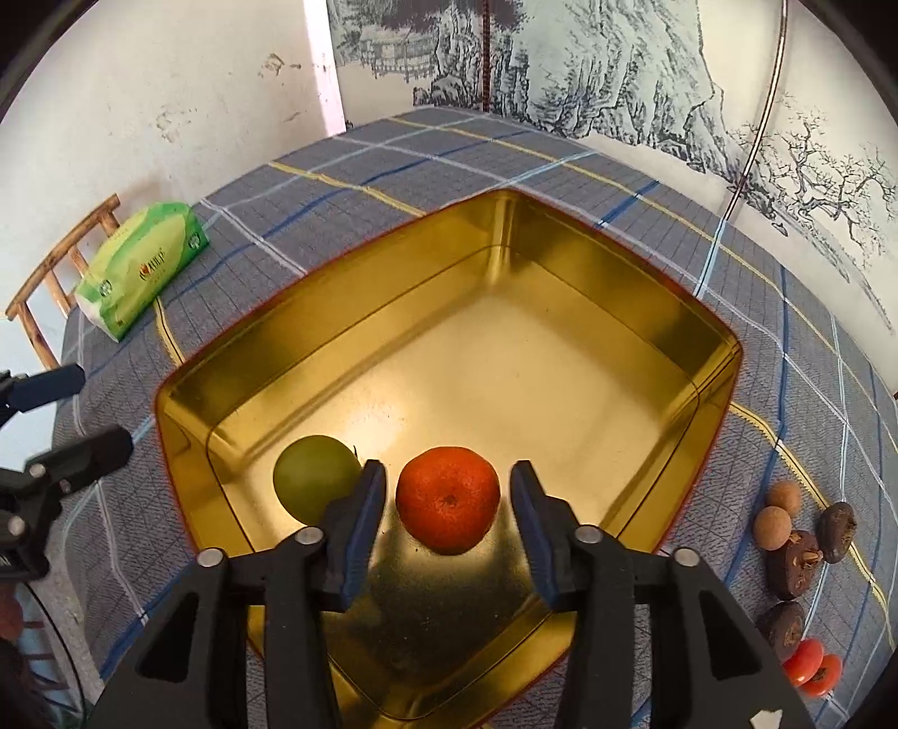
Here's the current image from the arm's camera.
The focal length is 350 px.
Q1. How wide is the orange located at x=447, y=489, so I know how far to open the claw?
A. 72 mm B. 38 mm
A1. B.

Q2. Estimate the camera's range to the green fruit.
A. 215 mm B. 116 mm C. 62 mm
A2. B.

